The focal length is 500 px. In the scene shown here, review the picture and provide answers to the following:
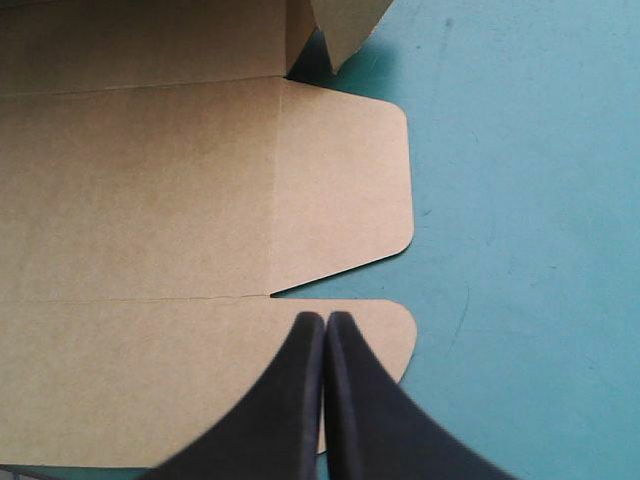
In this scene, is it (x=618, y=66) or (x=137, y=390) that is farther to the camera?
(x=618, y=66)

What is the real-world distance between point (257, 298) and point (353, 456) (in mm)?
270

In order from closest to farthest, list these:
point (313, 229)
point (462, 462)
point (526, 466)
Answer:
point (462, 462)
point (526, 466)
point (313, 229)

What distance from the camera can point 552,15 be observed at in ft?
1.351

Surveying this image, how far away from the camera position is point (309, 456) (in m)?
0.066

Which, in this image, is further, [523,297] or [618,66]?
[618,66]

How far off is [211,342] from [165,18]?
0.960 ft

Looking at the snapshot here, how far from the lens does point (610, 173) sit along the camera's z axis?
350 millimetres

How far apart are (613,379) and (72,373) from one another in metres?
0.329

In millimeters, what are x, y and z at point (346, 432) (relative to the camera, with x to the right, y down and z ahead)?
(4, 28, 73)

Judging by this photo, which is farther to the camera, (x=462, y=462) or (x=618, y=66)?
(x=618, y=66)

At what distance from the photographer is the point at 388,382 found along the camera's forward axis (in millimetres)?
90

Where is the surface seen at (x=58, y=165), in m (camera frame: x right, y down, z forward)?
(-0.200, -0.058, 0.381)

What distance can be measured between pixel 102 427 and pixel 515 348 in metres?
0.255

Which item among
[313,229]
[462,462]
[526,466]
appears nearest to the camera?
[462,462]

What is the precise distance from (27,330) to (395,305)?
243mm

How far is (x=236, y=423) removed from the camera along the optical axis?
7.5 centimetres

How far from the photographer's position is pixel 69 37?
1.418 feet

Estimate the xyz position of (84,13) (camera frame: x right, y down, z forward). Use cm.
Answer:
(-21.2, -20.5, 44.3)

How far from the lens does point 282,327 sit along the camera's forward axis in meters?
0.324

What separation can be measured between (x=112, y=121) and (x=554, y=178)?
0.338 meters

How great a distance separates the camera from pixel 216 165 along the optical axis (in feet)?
1.221

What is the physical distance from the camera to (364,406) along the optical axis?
80 mm
